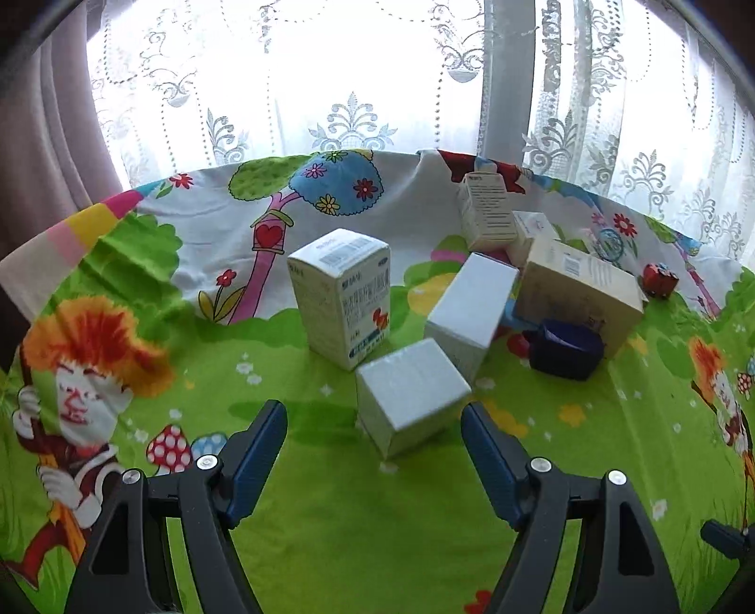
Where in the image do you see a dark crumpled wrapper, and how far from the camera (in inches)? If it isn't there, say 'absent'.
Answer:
absent
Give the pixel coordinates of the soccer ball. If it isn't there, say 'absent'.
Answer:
absent
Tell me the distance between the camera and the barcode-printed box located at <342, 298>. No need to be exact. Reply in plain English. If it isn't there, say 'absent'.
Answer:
Approximately 5 inches.
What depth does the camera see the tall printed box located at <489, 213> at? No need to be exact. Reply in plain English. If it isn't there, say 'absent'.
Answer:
Looks like 9 inches.
